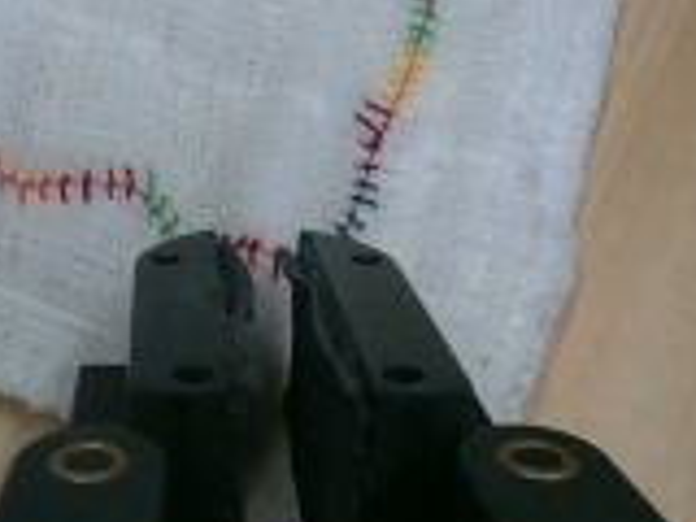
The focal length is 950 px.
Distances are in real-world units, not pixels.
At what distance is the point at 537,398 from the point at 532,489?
1.96 inches

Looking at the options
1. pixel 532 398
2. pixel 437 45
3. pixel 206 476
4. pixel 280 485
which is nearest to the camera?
pixel 206 476

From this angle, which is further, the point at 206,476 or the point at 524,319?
the point at 524,319

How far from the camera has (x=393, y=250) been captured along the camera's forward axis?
118 millimetres

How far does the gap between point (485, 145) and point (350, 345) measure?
0.058 metres

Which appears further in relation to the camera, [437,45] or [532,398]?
[437,45]

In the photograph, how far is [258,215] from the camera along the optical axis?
113 millimetres

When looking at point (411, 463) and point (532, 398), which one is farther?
point (532, 398)

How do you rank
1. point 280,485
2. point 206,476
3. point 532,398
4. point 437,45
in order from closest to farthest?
1. point 206,476
2. point 280,485
3. point 532,398
4. point 437,45

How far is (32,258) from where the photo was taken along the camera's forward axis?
0.111 metres

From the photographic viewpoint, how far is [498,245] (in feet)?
0.418

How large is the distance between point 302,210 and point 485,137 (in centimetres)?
3.3

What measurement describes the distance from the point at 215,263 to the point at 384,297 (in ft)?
0.062

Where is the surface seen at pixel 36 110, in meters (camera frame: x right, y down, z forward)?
(-0.041, -0.020, 0.121)

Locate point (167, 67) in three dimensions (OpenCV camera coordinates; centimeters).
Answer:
(-2.5, -2.6, 12.9)

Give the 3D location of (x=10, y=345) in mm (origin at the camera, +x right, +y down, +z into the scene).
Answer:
(-40, 10, 106)

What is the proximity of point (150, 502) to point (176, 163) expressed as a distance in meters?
0.061

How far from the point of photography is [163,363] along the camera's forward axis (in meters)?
0.080

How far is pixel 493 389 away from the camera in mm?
117

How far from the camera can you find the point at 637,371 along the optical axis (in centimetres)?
12.4

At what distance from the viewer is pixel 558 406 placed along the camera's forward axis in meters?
0.119

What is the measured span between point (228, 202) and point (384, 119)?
30 millimetres

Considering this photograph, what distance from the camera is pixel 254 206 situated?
0.372ft
